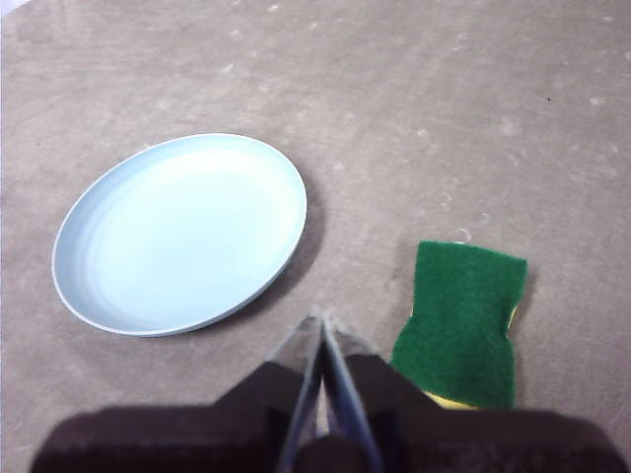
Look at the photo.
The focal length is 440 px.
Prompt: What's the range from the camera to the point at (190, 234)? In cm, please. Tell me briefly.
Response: The depth of the point at (190, 234) is 36.8 centimetres.

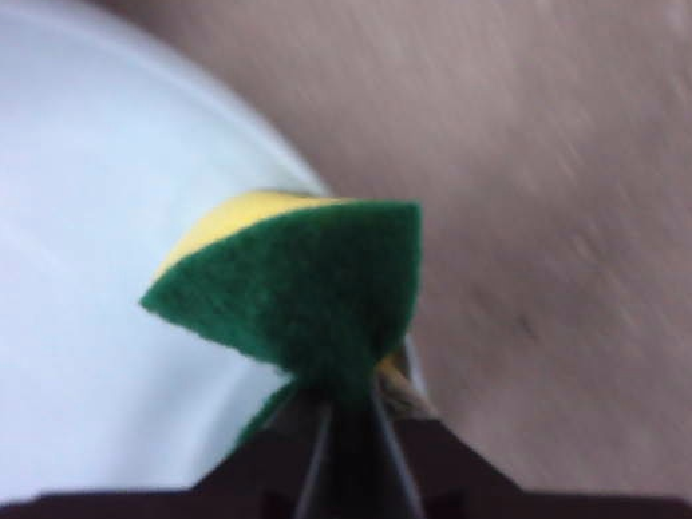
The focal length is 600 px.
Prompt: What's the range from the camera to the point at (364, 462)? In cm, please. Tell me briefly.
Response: The depth of the point at (364, 462) is 11.0 centimetres.

